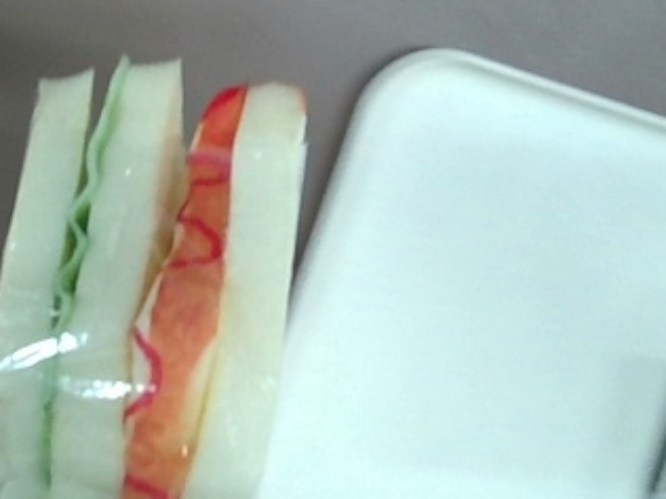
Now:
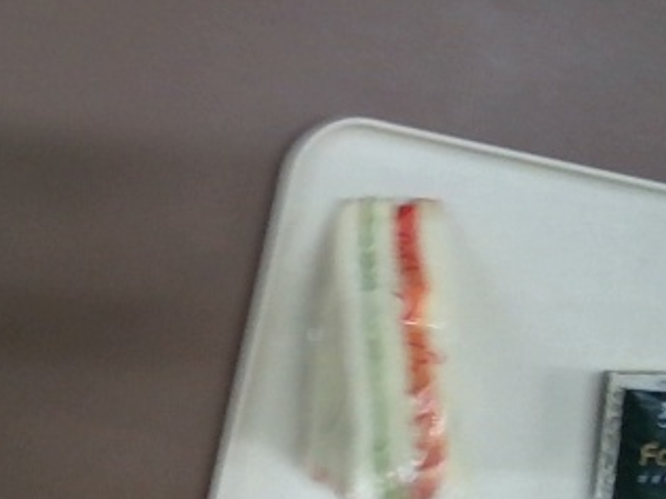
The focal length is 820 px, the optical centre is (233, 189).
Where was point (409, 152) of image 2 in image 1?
[510, 97]
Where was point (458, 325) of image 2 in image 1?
[535, 300]
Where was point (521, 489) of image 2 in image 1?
[576, 481]
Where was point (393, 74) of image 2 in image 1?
[503, 0]
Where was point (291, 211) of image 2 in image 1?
[362, 153]
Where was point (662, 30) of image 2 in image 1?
out of view
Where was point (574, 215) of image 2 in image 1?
out of view
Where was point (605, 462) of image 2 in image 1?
out of view
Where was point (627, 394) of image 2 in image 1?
out of view
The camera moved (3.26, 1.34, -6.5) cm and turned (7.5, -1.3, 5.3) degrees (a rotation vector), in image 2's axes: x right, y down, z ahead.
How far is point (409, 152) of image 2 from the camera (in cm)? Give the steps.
Same point in image 1: (510, 97)
Lens distortion: small
Corrected for the turn = (510, 97) rotated by (-7.5, 1.3, -5.3) degrees = (524, 178)
Shift in x = 524 − 409 = 115 px
Pixels from centre = 524 − 233 = 291 px
Depth = (focal length × move right − pixels from centre × move ahead) / shift = (820 × 3.26 − 291 × (-6.5)) / 115 = (2673.2 − (-1891.5)) / 115 = 4564.7 / 115 = 39.7 cm
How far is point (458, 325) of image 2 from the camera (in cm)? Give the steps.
Same point in image 1: (535, 300)
Lens distortion: small
Corrected for the turn = (535, 300) rotated by (-7.5, 1.3, -5.3) degrees = (578, 383)
Shift in x = 578 − 458 = 120 px
Pixels from centre = 578 − 233 = 345 px
Depth = (focal length × move right − pixels from centre × move ahead) / shift = (820 × 3.26 − 345 × (-6.5)) / 120 = (2673.2 − (-2242.5)) / 120 = 4915.7 / 120 = 41.0 cm
